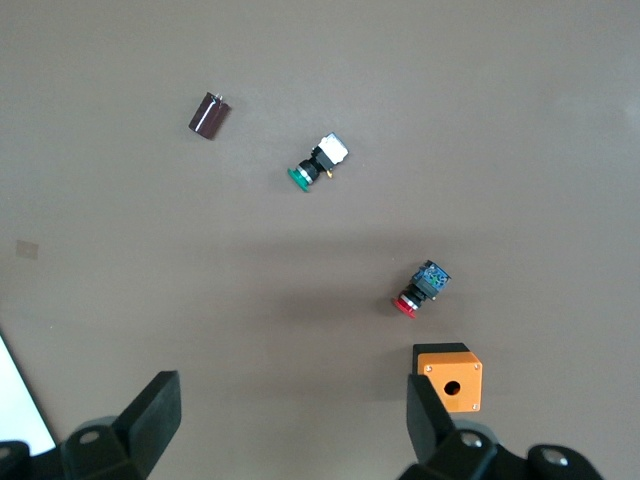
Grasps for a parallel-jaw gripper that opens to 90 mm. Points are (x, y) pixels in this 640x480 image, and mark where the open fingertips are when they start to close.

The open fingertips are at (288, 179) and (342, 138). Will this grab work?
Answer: Yes

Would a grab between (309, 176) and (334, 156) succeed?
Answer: No

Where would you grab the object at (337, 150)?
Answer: [[304, 146], [334, 181]]

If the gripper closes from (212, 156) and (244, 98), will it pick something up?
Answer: No

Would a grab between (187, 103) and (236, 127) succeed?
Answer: Yes

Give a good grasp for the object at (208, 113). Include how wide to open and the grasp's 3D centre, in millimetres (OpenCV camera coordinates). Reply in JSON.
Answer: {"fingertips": [[193, 107], [227, 127]], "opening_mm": 50, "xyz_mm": [-145, -161, 501]}

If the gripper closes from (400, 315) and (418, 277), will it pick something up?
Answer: No

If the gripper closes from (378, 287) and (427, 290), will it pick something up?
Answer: No

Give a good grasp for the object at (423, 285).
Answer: [[403, 275], [436, 299]]

